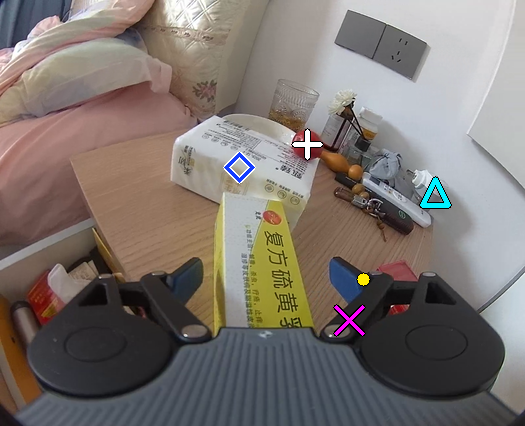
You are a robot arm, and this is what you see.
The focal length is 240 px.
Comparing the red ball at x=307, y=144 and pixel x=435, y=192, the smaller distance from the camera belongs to the red ball at x=307, y=144.
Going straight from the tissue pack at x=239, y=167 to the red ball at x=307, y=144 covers 73 millimeters.
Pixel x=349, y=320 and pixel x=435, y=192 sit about 387 millimeters from each other.
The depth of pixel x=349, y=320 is 61 millimeters.
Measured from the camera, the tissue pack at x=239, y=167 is 208 millimeters away.
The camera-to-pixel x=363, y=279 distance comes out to 95 millimeters.
